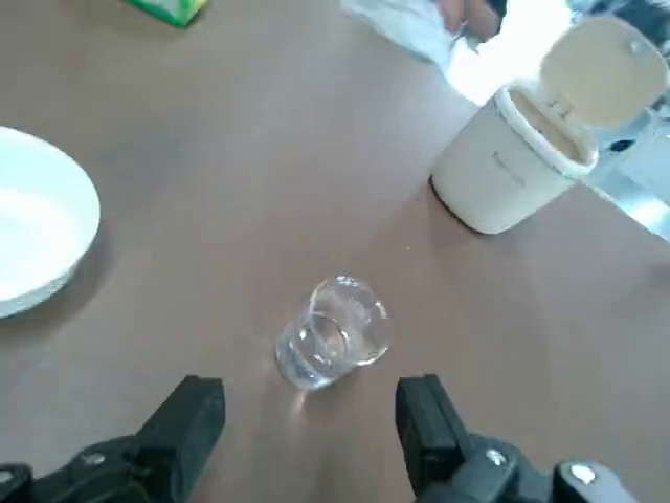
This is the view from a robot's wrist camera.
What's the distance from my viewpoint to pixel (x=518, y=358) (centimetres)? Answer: Maybe 41.3 cm.
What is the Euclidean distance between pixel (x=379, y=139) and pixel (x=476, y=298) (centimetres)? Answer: Estimated: 22.4 cm.
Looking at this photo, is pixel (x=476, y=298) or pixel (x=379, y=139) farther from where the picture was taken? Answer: Pixel (x=379, y=139) lies farther out.
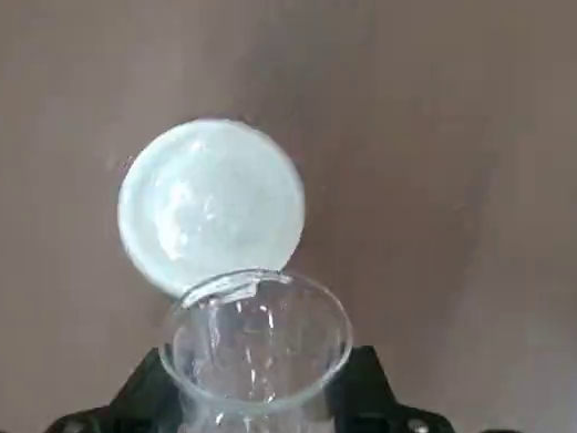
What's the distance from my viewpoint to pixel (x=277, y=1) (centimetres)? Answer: Maybe 31.0 cm.
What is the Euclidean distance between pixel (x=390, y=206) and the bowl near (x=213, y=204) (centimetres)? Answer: Estimated: 14.1 cm.
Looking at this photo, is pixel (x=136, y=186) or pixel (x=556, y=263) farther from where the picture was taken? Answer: Pixel (x=556, y=263) lies farther out.
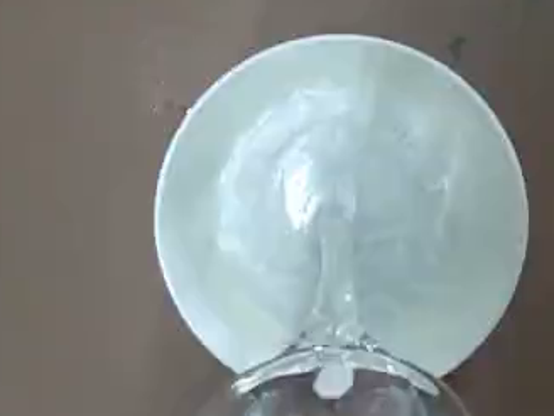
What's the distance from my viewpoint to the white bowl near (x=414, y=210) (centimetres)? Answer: Maybe 22.5 cm.
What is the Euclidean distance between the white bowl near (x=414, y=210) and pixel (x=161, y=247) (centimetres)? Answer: Estimated: 8.5 cm.
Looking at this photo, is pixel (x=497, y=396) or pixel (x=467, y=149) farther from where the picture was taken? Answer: Pixel (x=497, y=396) lies farther out.
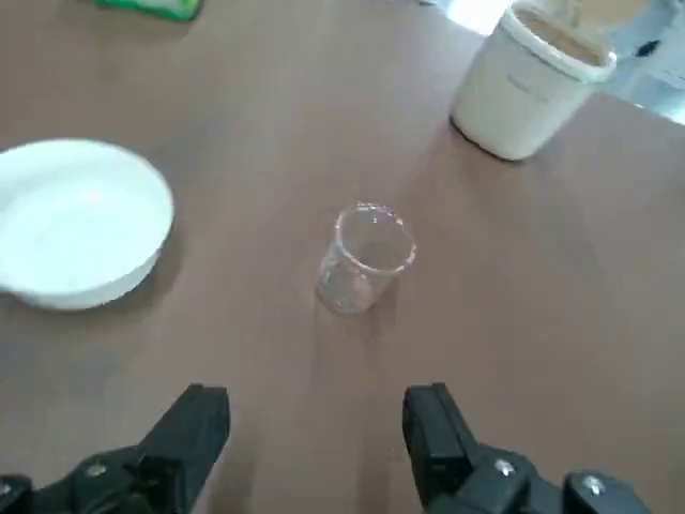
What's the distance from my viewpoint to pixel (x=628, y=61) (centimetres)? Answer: Maybe 206.0 cm.
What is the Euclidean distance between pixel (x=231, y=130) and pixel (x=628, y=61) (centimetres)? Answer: Estimated: 242.5 cm.
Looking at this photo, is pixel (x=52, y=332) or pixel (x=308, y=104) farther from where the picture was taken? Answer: Pixel (x=308, y=104) lies farther out.
